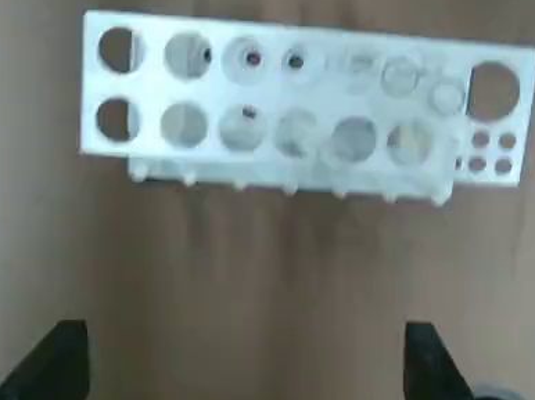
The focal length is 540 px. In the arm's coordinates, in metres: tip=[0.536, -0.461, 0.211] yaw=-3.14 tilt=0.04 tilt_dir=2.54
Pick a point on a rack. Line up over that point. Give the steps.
Rack: pixel (304, 105)
Where the gripper would land: (260, 182)
Gap right in the image ~ 0.022 m
Gap up in the image ~ 0.058 m
Image right, in the arm's axes = (cos(yaw), sin(yaw)) = (cos(-3.14), sin(-3.14)) = (-1.000, -0.002)
Image up, in the arm's axes = (-sin(yaw), cos(yaw)) = (0.002, -1.000)
Move = gap right * image right + gap up * image up = 0.022 * (-1.000, -0.002) + 0.058 * (0.002, -1.000) = (-0.022, -0.058) m
New position = tip + move = (0.536, -0.461) + (-0.022, -0.058) = (0.514, -0.519) m
Length of the move = sqrt((-0.022)**2 + (-0.058)**2) = 0.062 m
Lined up before the move (within 0.02 m)? 0.062 >= 0.02, so no
